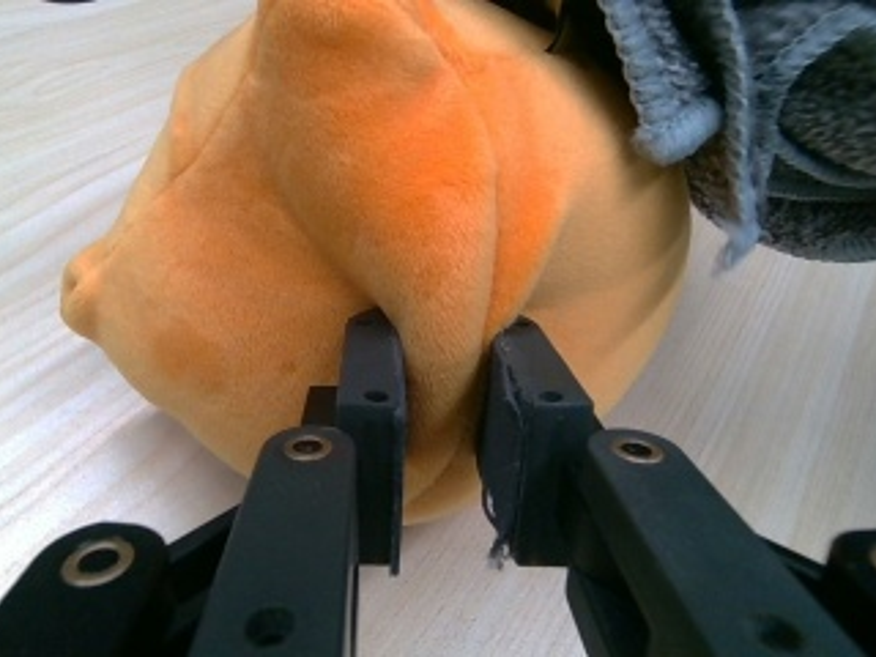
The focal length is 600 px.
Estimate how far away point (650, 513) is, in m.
0.060
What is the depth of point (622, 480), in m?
0.066
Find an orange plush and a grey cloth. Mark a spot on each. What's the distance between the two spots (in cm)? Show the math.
Orange plush: pixel (395, 168), depth ≈ 10.1 cm
Grey cloth: pixel (784, 80), depth ≈ 10.4 cm
Gap across the image ≈ 7.1 cm
Depth gap = 10.4 − 10.1 = 0.3 cm
Straight-line distance = √(gap across the image² + depth gap²) = √(7.1² + 0.3²) = 7.1 cm
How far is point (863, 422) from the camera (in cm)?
20.7
